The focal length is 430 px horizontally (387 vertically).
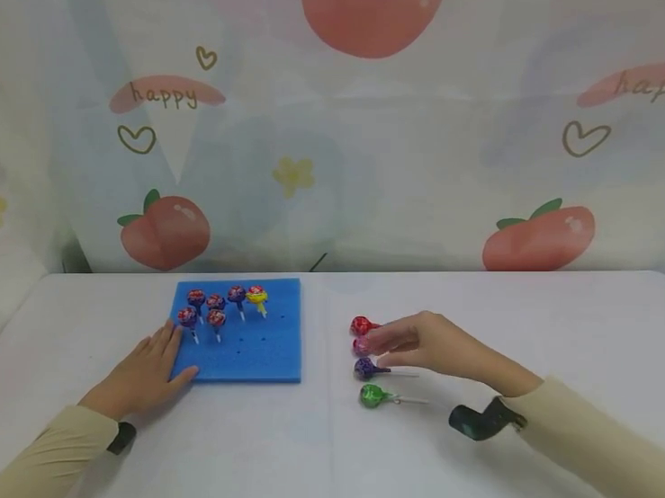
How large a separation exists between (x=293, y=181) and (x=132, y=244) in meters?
0.300

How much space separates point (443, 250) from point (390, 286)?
4.32 inches

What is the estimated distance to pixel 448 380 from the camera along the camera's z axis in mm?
544

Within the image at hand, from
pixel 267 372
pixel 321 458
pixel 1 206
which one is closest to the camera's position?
pixel 321 458

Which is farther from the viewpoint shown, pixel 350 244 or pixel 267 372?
pixel 350 244

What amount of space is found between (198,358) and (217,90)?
1.288 feet

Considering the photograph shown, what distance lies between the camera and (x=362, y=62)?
53.8 centimetres

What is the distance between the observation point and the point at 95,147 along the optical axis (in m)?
0.603

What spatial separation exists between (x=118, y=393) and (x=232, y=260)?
0.369m

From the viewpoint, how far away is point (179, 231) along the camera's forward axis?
72.0 centimetres

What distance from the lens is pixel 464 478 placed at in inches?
17.97

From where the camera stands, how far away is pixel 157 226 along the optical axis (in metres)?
0.698

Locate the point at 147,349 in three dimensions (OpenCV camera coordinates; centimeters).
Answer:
(-23.8, 14.5, 53.0)

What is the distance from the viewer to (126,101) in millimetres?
574

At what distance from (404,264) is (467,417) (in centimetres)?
34.8

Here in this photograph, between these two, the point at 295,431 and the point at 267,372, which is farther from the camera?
the point at 267,372

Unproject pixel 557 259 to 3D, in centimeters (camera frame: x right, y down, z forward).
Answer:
(35.3, 2.0, 75.2)

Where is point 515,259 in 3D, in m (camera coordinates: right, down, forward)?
(0.284, 0.019, 0.734)

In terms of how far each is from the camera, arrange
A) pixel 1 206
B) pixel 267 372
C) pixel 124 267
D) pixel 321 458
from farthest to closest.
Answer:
1. pixel 124 267
2. pixel 1 206
3. pixel 267 372
4. pixel 321 458

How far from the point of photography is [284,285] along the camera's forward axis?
0.663 m

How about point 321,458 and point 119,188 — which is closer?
point 321,458

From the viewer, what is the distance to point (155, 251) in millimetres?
719

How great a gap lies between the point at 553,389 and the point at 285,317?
1.090ft
